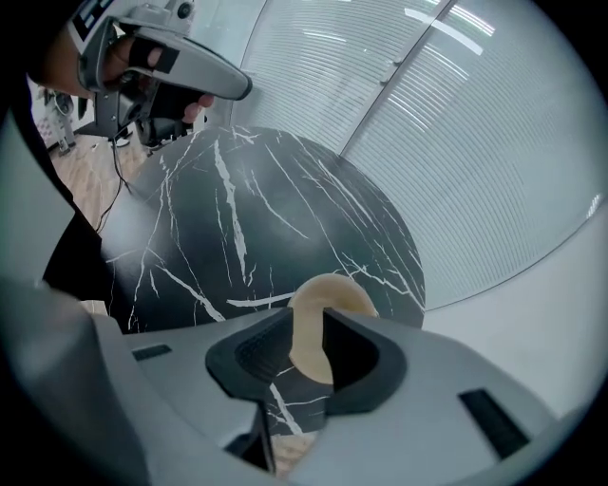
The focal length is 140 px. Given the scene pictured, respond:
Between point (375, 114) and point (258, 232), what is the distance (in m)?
0.70

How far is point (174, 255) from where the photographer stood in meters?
0.15

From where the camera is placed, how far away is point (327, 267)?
238mm

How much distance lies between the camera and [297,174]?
353mm

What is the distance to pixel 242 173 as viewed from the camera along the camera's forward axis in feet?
0.90

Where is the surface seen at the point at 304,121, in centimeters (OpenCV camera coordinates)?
(-0.7, -65.8, 66.0)

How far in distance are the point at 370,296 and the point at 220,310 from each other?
0.792 feet

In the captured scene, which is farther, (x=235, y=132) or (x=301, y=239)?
(x=235, y=132)

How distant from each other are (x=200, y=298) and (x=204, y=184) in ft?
0.66

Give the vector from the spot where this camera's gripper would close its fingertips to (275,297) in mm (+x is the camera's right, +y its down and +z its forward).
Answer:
(-33, 23, 72)

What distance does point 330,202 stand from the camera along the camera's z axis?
34.0 centimetres

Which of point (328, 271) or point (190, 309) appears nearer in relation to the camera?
point (190, 309)

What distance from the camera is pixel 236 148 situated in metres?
0.32

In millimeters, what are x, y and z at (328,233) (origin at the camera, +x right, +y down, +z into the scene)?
(45, -13, 282)

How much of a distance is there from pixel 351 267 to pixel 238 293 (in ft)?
0.65

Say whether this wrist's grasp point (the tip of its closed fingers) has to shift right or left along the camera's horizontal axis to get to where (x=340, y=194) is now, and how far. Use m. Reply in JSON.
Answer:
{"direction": "right", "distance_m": 0.104}

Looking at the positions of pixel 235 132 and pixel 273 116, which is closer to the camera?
pixel 235 132

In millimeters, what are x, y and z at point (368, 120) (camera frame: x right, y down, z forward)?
(277, -533, 498)

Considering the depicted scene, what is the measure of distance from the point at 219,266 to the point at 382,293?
288 millimetres

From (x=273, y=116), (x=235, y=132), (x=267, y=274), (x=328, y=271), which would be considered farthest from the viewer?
(x=273, y=116)

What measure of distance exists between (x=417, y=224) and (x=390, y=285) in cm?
48.1

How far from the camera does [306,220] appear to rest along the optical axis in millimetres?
275

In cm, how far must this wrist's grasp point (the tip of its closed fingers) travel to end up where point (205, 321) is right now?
11.5

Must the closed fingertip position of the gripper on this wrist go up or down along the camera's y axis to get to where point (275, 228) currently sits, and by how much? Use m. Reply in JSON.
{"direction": "up", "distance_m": 0.072}

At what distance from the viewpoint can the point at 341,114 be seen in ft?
1.76

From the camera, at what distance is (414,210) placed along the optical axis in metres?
0.56

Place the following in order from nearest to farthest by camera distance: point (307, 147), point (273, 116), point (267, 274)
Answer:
1. point (267, 274)
2. point (307, 147)
3. point (273, 116)
